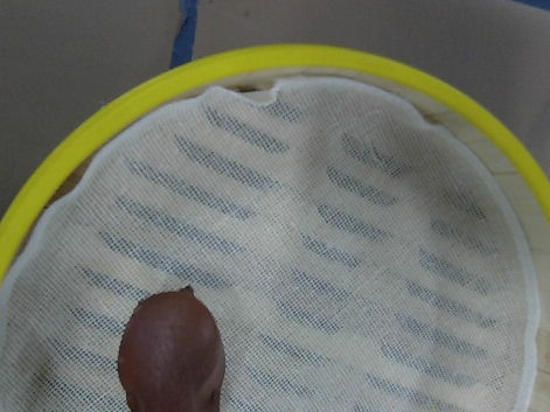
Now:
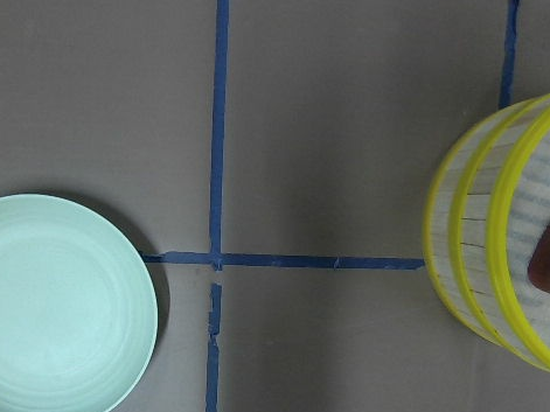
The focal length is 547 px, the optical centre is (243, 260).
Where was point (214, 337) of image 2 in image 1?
out of view
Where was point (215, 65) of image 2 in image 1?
out of view
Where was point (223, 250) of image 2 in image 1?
out of view
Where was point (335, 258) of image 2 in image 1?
out of view
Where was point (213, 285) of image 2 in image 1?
out of view
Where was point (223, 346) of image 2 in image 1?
out of view
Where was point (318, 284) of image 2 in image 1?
out of view
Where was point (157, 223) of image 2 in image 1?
out of view
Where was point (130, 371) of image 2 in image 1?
out of view
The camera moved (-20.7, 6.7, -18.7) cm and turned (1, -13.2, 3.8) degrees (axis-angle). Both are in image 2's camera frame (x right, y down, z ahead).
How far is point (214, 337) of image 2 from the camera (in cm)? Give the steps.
Match in image 1: out of view, so can't triangulate
Depth ≈ 49.4 cm
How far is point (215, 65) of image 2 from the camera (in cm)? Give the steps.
Match in image 1: out of view, so can't triangulate
Depth ≈ 45.6 cm
